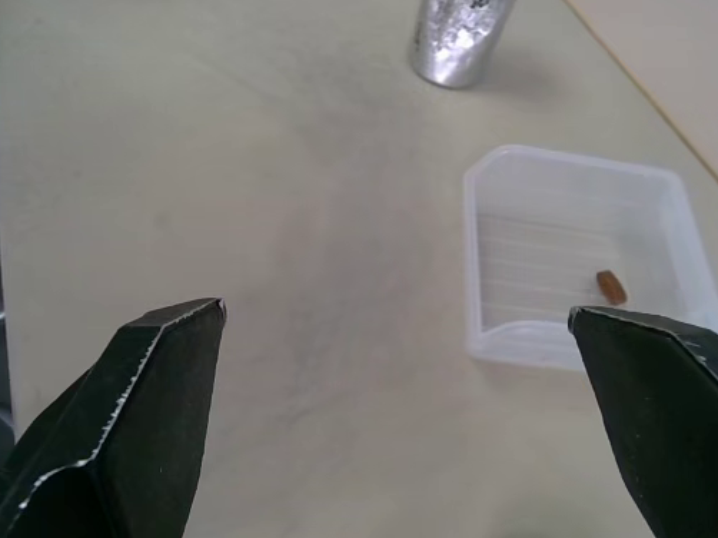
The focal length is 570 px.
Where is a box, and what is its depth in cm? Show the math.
Pixel: (589, 261)
Edge pixels: (465, 261), (705, 257)
Apparent size = sqrt((705 - 465)^2 + (261 - 257)^2) = 240 px
Real size: about 11.1 cm
Depth = focal length * real size / apparent size = 570 * 11.1 / 240 = 26.4 cm
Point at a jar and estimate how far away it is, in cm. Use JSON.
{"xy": [472, 2], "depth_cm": 30.4}
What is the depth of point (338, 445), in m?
0.223
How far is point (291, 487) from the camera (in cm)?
21.2
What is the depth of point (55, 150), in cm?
27.7
